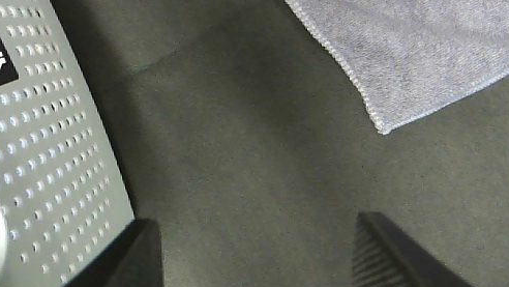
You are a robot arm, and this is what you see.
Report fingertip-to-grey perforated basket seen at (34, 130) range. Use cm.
Approx. 16.1 cm

